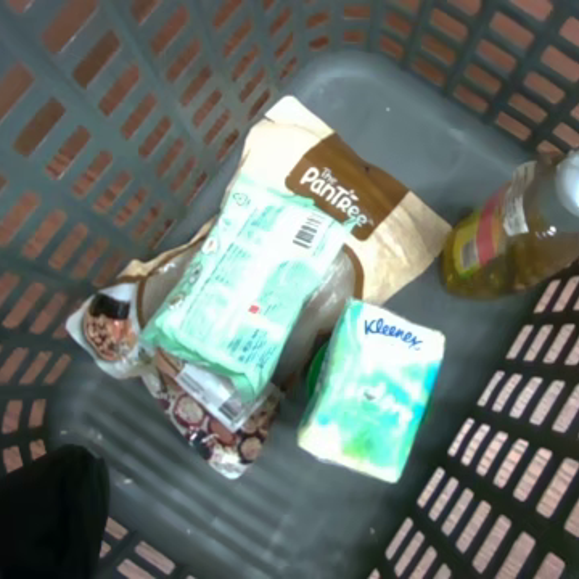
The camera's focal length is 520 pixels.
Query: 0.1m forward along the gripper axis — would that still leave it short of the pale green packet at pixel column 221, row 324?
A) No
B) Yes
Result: B
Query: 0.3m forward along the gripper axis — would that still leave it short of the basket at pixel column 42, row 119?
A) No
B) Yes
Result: A
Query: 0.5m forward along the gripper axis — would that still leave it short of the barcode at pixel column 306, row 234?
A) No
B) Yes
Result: A
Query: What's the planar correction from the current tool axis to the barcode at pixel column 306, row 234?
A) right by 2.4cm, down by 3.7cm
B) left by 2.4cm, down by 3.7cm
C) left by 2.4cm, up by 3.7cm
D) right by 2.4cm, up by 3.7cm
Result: B
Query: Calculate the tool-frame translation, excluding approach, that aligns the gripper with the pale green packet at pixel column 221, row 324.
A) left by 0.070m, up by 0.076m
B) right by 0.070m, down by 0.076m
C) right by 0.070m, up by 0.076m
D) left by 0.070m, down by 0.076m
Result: D
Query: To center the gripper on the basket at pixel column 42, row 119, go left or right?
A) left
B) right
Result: A
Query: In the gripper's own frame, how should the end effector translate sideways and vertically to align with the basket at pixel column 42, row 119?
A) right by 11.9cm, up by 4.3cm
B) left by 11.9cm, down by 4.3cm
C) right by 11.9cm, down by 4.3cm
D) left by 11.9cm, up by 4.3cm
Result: D
